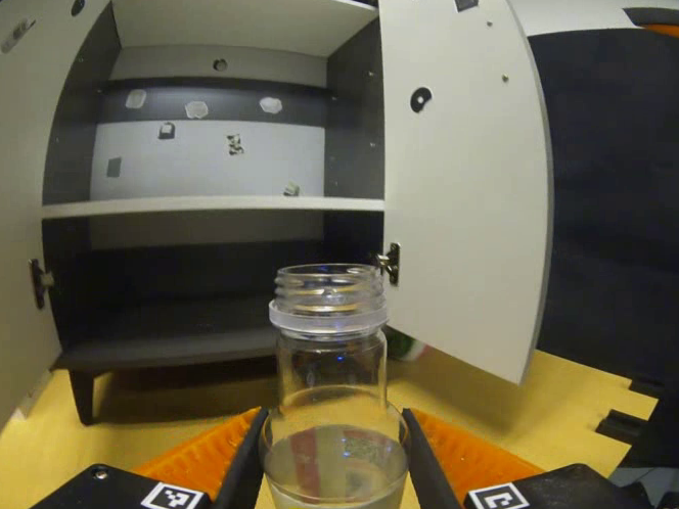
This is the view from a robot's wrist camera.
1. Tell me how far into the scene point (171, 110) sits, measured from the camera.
Depth: 20.6 inches.
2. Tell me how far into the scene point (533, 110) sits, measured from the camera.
Depth: 9.3 inches.
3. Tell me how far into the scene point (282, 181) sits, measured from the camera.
Depth: 25.6 inches.
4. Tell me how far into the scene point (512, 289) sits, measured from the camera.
Depth: 10.9 inches.
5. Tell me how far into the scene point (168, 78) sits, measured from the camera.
Depth: 20.0 inches.
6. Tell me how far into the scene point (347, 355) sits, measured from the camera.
Depth: 4.0 inches.
